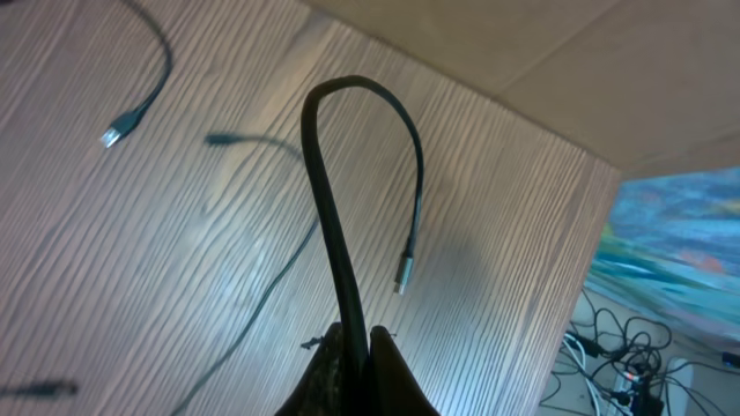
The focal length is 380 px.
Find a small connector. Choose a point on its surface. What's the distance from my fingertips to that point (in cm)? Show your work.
Where the fingertips would meet: at (365, 343), depth: about 9.5 cm
Small connector: at (127, 121), depth: about 38.2 cm
Forward = object depth - fingertip depth = 38.2 - 9.5 = 28.7 cm
Right of the fingertips: about -24.5 cm
Down from the fingertips: about -12.1 cm
Distance = sqrt(forward^2 + right^2 + down^2) = sqrt(28.7^2 + (-24.5)^2 + (-12.1)^2) = 39.6 cm
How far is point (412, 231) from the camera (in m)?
0.412
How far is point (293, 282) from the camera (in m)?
0.392
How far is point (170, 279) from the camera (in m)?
0.376
